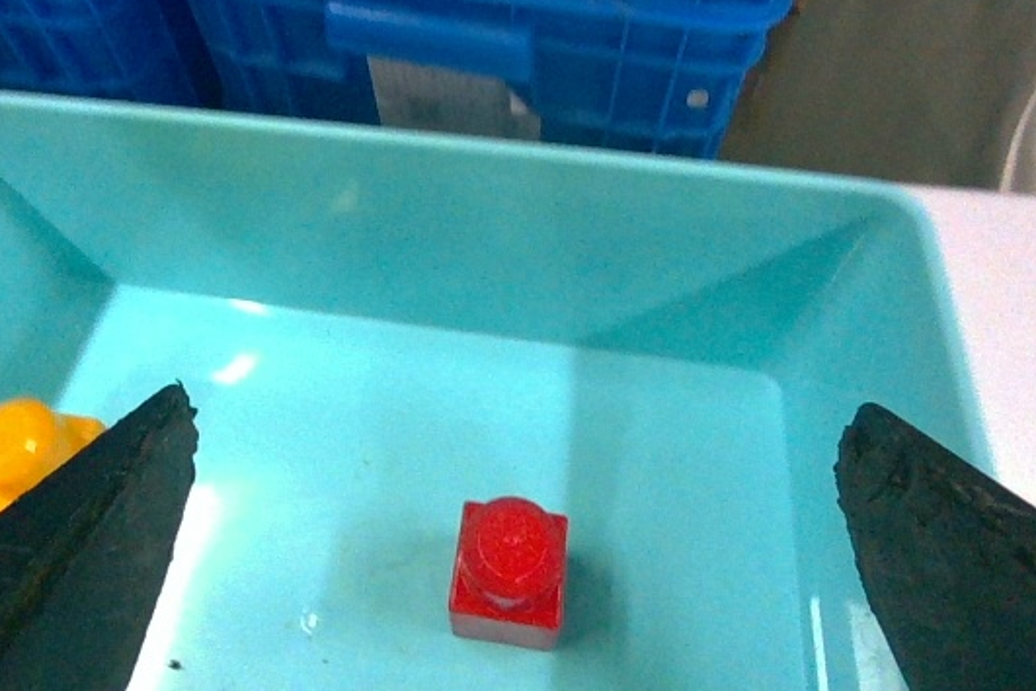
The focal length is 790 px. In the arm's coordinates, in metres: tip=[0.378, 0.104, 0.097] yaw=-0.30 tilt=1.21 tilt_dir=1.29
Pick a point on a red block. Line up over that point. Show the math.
Red block: pixel (510, 570)
Going straight down, the gripper lands at: (511, 681)
Error right in the image ≈ 0.000 m
Error up in the image ≈ 0.017 m
Image right, in the arm's axes = (cos(yaw), sin(yaw)) = (cos(-0.30), sin(-0.30)) = (0.955, -0.296)
Image up, in the arm's axes = (-sin(yaw), cos(yaw)) = (0.296, 0.955)
Move = error right × image right + error up × image up = 0.000 × (0.955, -0.296) + 0.017 × (0.296, 0.955) = (0.005, 0.016) m
New position = tip + move = (0.378, 0.104) + (0.005, 0.016) = (0.383, 0.120) m
Distance to move = √(0.005² + 0.016²) = 0.017 m
Lined up already (within 0.02 m)? 0.017 < 0.02, so yes
